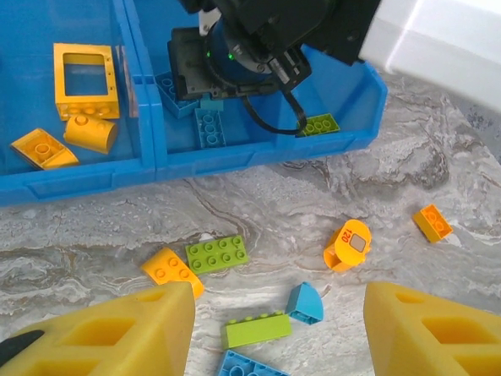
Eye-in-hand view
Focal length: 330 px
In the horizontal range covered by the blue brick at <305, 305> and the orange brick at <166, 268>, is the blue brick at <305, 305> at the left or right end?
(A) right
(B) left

(A) right

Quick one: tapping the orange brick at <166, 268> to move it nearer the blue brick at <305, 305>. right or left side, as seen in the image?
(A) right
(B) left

(B) left

